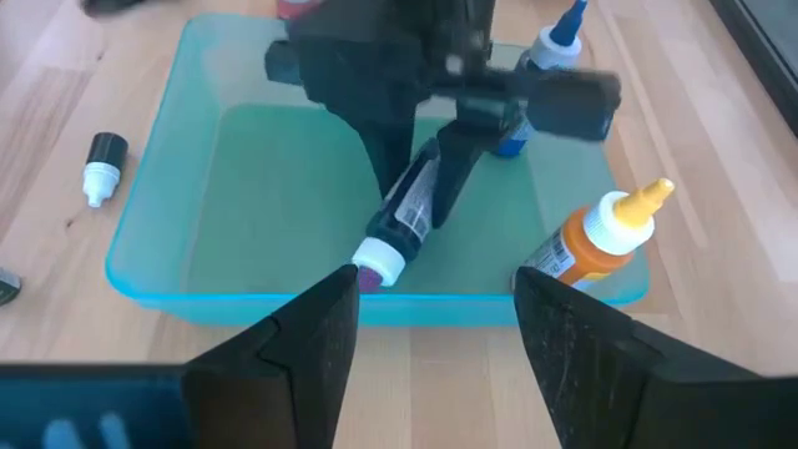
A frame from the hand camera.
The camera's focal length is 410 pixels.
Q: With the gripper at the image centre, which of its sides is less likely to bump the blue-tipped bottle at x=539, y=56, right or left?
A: Left.
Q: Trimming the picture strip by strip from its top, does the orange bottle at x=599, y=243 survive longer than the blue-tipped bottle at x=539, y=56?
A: Yes.
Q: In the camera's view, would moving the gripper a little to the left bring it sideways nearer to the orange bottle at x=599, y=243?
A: No.
